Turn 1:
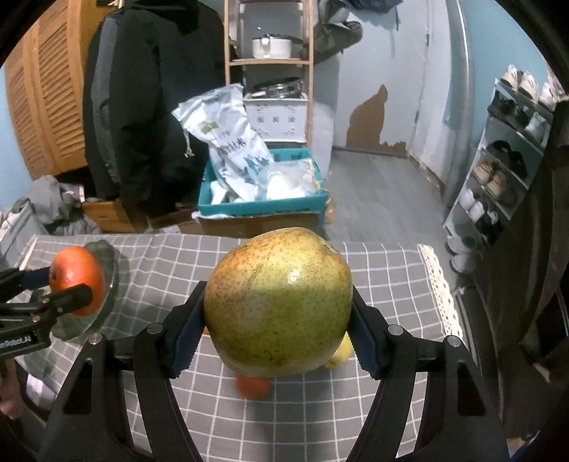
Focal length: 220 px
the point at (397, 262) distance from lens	372 millimetres
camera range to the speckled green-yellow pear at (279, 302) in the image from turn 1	74 millimetres
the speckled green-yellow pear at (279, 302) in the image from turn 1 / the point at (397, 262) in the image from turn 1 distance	379 millimetres
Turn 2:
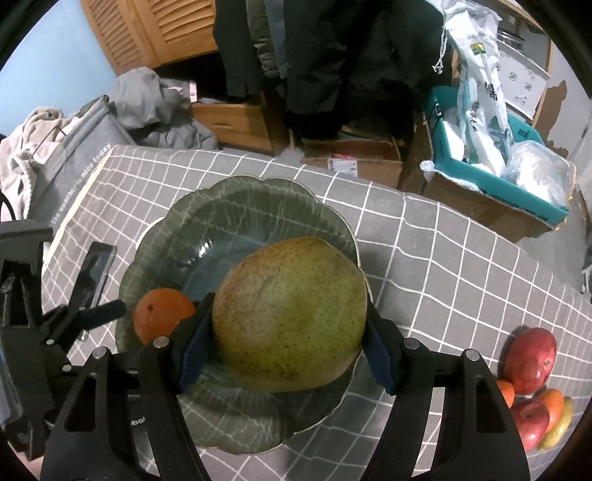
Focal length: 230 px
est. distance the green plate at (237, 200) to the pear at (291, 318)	200 millimetres
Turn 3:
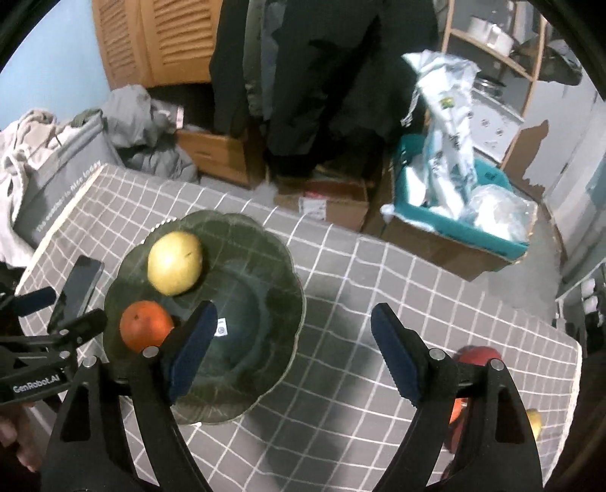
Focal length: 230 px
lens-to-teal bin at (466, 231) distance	356 millimetres
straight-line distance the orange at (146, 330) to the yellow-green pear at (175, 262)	82 millimetres
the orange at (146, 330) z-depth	195 millimetres
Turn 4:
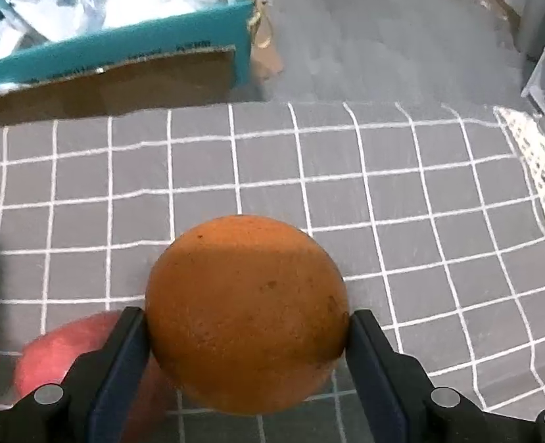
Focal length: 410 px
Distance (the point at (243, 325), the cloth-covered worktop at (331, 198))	163 millimetres
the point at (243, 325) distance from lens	97 millimetres
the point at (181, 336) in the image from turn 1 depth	70 millimetres
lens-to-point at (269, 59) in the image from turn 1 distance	575 millimetres
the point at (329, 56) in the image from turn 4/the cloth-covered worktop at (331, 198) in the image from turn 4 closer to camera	The cloth-covered worktop at (331, 198) in the image from turn 4
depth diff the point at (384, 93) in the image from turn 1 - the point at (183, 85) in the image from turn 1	730 millimetres
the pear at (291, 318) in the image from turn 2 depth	75 millimetres
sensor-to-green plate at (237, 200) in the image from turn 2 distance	253 millimetres
